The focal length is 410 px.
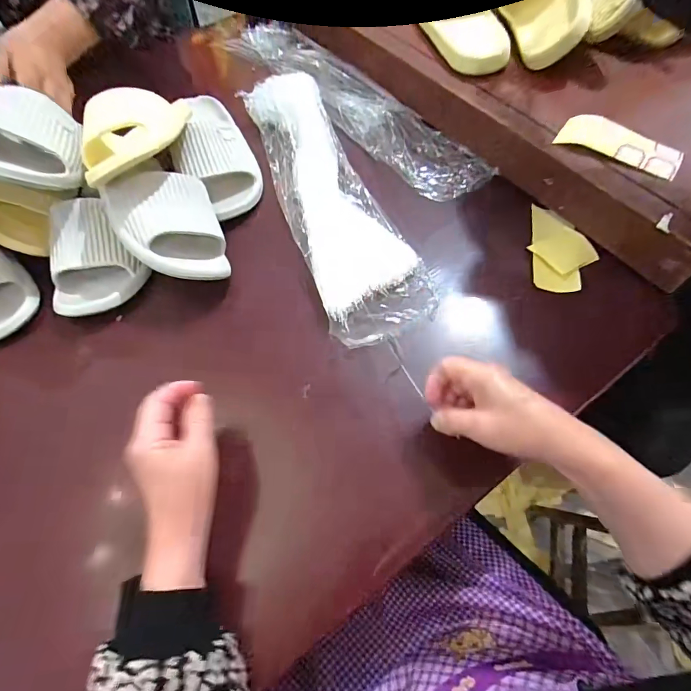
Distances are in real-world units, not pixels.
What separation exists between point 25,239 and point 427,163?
548 mm

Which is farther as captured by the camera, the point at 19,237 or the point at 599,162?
the point at 19,237

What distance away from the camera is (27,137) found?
0.46 metres

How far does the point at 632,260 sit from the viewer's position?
18.12 inches

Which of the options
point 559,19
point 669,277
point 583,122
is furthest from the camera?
point 559,19

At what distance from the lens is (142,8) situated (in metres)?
0.65

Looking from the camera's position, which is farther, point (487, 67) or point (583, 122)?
point (487, 67)

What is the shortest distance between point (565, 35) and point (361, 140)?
0.29 m

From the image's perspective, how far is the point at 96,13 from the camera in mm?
588

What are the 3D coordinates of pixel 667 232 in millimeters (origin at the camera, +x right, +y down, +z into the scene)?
(329, -115, 415)

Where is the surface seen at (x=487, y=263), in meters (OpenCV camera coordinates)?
(0.177, -0.102, 0.505)

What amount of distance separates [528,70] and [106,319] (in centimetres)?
65.8

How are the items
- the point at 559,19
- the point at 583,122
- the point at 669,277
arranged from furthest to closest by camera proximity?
1. the point at 559,19
2. the point at 583,122
3. the point at 669,277

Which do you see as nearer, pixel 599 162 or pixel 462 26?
pixel 599 162

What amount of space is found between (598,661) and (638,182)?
20.01 inches

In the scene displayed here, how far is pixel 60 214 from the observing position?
1.636 feet

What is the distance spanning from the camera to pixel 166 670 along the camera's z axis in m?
0.27

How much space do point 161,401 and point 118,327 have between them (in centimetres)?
22.8

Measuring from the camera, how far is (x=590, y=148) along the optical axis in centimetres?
47.5

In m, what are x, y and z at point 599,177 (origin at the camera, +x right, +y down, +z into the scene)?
(0.289, -0.192, 0.462)

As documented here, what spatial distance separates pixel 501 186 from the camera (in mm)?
573

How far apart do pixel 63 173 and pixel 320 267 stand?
32.0 cm

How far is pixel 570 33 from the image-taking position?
0.52 metres
